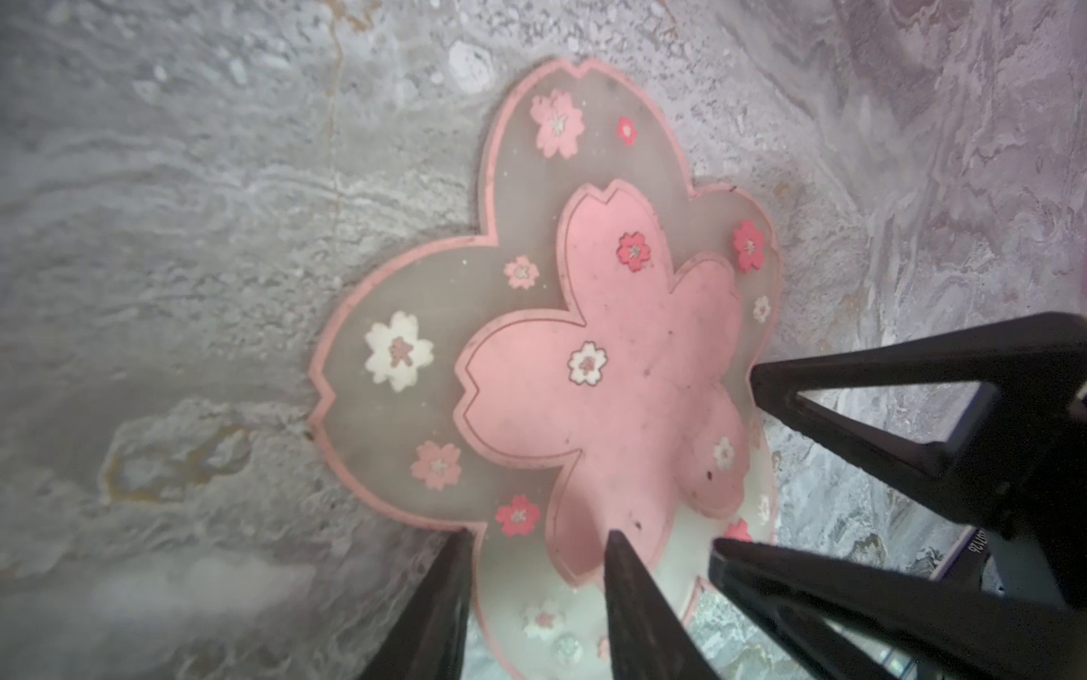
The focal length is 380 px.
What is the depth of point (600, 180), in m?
0.103
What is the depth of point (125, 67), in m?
0.062
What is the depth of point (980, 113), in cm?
21.9
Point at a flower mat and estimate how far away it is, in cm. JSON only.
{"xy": [593, 377], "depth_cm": 10.3}
